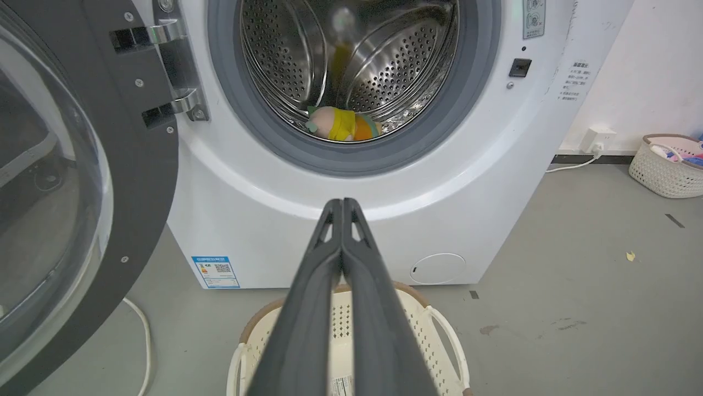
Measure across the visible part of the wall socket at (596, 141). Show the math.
Actual span ≈ 10.6 cm
Edge pixels: (590, 153), (605, 127)
Span in pixels = √((605 − 590)² + (153 − 127)²) = 30 px
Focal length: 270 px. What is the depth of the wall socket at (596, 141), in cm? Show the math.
Depth = focal length × actual span / span in pixels = 270 × 10.6 / 30 = 95.4 cm
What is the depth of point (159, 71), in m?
0.27
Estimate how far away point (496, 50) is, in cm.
31.9
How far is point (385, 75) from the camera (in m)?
0.70
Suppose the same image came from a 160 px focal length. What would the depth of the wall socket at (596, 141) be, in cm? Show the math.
Depth = focal length × actual span / span in pixels = 160 × 10.6 / 30 = 56.5 cm
